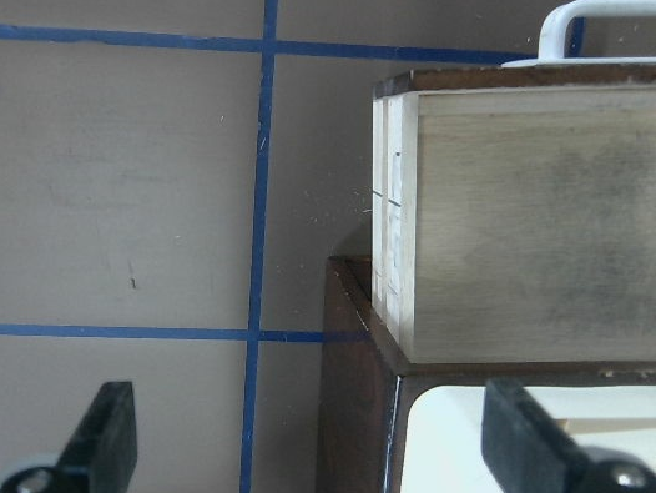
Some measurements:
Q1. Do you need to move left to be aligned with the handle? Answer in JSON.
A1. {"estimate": false}

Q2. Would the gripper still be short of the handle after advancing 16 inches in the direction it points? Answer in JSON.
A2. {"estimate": false}

